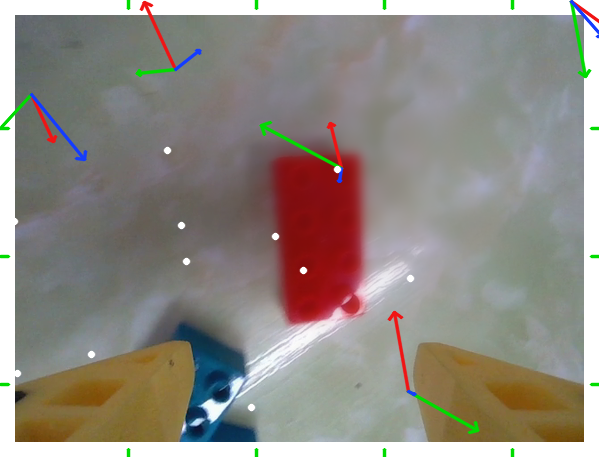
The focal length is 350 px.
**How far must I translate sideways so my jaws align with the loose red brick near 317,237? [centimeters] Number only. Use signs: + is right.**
0.5

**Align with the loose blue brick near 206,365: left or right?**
left

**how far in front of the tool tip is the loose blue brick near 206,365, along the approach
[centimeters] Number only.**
1.9

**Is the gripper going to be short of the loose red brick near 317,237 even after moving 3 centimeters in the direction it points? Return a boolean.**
true

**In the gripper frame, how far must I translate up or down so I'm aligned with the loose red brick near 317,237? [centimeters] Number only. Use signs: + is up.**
0.6

